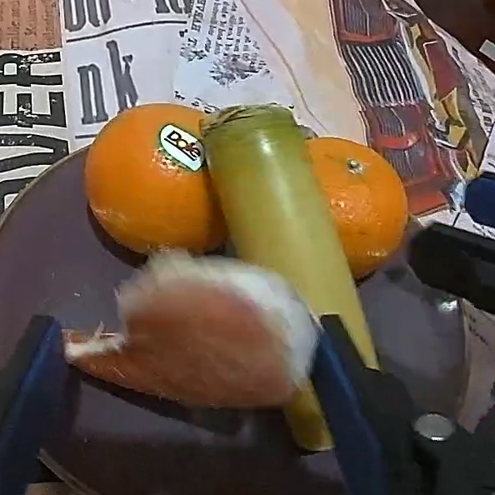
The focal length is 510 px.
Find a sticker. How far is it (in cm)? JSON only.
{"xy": [180, 144], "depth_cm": 18.3}
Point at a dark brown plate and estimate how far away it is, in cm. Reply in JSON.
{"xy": [203, 475], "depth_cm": 14.3}
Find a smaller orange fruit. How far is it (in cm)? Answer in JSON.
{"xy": [365, 193], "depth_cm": 19.5}
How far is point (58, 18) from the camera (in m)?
0.305
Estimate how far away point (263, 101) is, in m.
0.281
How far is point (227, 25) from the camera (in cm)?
31.3
